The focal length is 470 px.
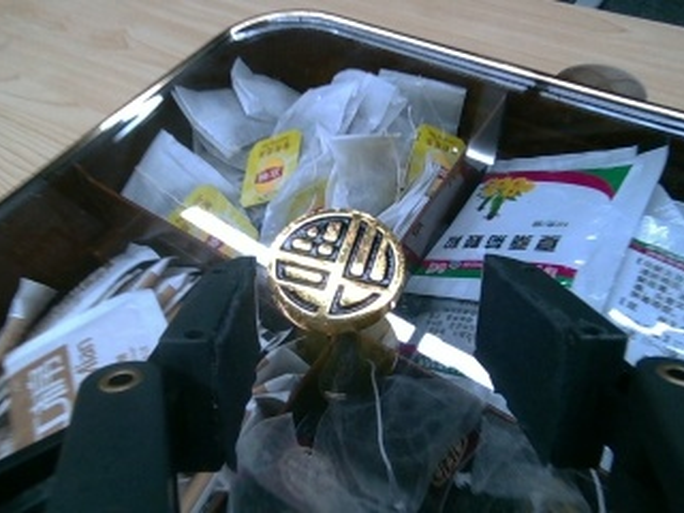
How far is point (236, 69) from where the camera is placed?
220mm

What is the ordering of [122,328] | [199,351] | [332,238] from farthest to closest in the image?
1. [122,328]
2. [332,238]
3. [199,351]

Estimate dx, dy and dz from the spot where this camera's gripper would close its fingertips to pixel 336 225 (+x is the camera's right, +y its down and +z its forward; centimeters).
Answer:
(-0.7, -1.4, 0.5)

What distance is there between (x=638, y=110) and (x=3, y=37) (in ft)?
1.399

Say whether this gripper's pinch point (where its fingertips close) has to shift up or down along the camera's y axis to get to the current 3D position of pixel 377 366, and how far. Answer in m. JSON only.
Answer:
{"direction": "down", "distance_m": 0.024}

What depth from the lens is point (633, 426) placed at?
6.4 centimetres

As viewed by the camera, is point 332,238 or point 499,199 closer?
point 332,238

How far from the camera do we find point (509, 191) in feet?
0.600

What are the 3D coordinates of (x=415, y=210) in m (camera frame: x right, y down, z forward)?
(0.025, -0.016, 0.160)

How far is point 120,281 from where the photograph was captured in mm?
164

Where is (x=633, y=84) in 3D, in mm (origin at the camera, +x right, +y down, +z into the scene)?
(171, -101, 275)

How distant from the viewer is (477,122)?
0.677ft

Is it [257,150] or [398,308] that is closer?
[398,308]

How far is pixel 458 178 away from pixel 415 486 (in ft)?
0.375

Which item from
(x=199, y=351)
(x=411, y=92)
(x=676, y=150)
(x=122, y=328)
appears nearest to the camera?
(x=199, y=351)

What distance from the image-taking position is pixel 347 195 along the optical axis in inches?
6.88

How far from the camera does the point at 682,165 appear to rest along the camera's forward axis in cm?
17.1

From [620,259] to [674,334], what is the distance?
0.024 metres

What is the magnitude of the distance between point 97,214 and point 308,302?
0.130m

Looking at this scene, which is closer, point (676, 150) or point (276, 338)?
point (276, 338)

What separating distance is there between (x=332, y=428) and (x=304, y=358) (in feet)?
0.067

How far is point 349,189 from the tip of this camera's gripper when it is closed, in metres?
0.071

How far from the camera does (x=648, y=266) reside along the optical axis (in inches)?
5.48

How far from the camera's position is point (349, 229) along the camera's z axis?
0.117 meters

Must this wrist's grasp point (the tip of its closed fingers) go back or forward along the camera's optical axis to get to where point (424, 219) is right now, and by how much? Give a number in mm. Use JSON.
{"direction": "forward", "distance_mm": 52}

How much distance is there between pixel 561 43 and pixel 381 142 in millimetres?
197

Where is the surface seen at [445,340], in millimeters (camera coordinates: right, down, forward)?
(34, 28, 154)
